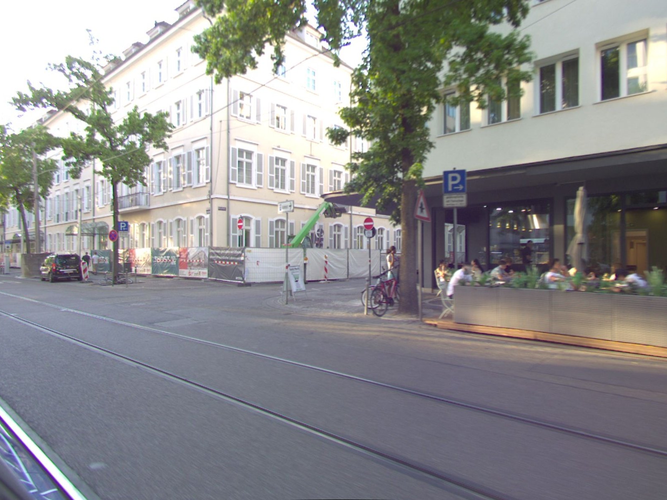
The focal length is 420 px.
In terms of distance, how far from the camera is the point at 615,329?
6628 mm

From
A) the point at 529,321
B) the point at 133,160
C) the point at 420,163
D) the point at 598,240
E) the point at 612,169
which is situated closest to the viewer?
the point at 529,321

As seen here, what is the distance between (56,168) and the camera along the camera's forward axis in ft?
121

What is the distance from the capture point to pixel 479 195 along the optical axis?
1368cm

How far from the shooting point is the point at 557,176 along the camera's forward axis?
36.6ft

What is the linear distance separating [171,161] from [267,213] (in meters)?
7.35

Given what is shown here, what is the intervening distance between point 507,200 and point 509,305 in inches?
246

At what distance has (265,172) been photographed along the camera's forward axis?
88.9 ft

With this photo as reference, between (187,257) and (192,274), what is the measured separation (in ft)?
4.01

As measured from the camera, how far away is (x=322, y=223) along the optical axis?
31.0m

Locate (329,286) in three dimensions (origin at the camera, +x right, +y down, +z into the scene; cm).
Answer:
(-21, 187, 2209)

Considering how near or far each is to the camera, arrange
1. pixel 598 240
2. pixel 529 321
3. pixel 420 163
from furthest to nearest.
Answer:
pixel 598 240
pixel 420 163
pixel 529 321

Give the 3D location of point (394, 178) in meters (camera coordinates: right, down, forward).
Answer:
(1.57, -1.79, 10.74)

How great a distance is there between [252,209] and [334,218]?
6.07 metres

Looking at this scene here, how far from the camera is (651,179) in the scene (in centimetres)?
1059

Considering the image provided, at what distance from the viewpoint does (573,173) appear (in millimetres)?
10629

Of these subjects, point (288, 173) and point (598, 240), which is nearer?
point (598, 240)

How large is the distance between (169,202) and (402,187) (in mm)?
22019

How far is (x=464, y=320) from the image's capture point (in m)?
8.40

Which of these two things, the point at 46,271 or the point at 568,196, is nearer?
the point at 568,196

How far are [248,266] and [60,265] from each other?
14340 millimetres

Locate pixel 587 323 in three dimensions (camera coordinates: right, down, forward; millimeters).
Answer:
(4273, 1214, 6894)

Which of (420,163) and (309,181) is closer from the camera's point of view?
(420,163)
